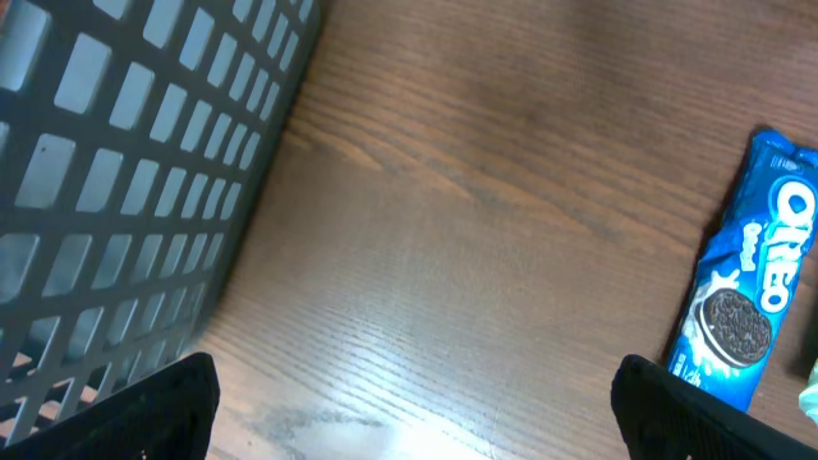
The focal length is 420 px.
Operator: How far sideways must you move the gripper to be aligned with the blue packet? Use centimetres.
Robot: 21 centimeters to the right.
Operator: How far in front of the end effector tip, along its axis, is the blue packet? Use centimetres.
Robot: Approx. 15 centimeters.
